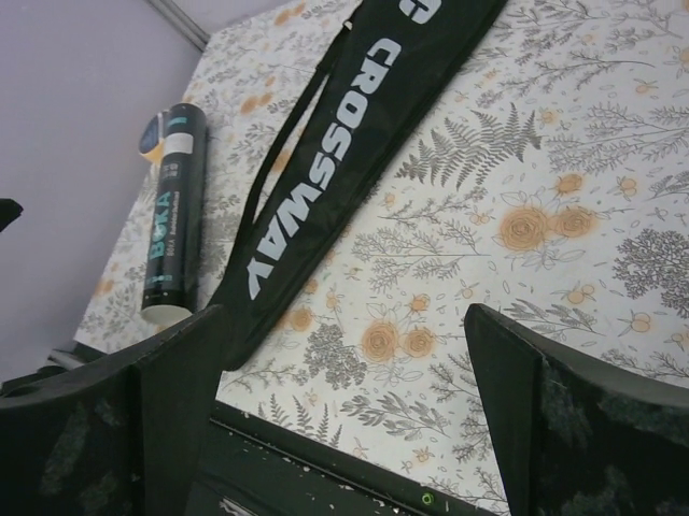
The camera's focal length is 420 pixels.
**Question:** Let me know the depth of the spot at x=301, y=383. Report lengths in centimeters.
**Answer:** Its depth is about 44.8 centimeters.

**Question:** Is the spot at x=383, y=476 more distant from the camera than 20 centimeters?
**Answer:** Yes

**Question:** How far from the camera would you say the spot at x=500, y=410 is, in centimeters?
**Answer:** Roughly 11.7 centimeters.

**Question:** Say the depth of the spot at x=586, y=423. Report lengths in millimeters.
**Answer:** 74 millimeters from the camera.

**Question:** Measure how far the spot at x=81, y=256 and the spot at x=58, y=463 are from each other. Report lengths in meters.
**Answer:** 0.868 meters

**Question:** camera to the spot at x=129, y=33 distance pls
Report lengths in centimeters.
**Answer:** That's 83.9 centimeters.

